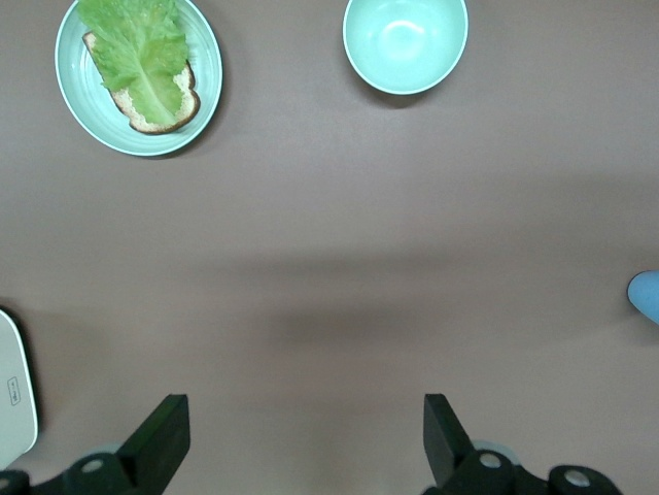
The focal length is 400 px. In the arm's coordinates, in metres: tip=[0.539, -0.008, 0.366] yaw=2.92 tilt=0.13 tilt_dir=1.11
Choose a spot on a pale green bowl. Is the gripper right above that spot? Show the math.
Pale green bowl: at (404, 43)
Going straight down, the gripper lands at: (333, 237)
Offset right in the image ~ 0.089 m
Offset up in the image ~ 0.234 m
Image right, in the arm's axes = (cos(yaw), sin(yaw)) = (cos(2.92), sin(2.92)) = (-0.976, 0.220)
Image up, in the arm's axes = (-sin(yaw), cos(yaw)) = (-0.220, -0.976)
Move = offset right * image right + offset up * image up = 0.089 * (-0.976, 0.220) + 0.234 * (-0.220, -0.976) = (-0.138, -0.209) m
Target = tip + move = (0.539, -0.008) + (-0.138, -0.209) = (0.401, -0.217) m
Length of the move = sqrt((-0.138)**2 + (-0.209)**2) = 0.250 m
Lined up (within 0.02 m)? 0.250 >= 0.02, so no
